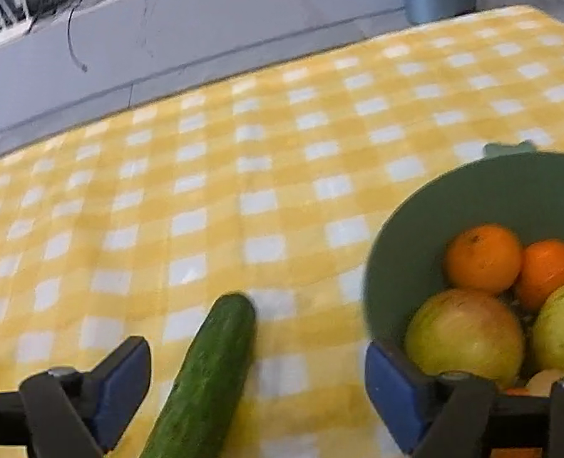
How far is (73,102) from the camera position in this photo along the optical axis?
174.3cm

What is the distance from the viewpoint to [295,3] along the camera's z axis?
167.9 cm

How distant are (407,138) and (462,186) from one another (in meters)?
0.179

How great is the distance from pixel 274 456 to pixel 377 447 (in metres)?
0.056

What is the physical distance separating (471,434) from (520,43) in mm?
604

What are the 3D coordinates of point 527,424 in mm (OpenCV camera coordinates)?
(43, 34, 81)

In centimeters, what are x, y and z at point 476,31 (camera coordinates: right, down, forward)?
(24.3, -24.4, 60.2)

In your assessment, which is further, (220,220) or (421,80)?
(421,80)

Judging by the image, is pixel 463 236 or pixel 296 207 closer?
pixel 463 236

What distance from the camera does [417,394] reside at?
0.314ft

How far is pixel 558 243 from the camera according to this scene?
0.930ft

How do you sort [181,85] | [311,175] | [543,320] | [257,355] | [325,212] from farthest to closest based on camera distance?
[181,85] → [311,175] → [325,212] → [257,355] → [543,320]

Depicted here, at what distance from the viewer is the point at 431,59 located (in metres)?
0.567

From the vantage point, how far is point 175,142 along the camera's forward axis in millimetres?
554

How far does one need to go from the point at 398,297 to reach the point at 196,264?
180mm

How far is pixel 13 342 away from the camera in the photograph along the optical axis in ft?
1.236

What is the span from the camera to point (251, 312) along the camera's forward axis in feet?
1.072

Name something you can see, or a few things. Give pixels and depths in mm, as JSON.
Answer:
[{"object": "cucumber", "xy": [196, 394], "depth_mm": 275}]
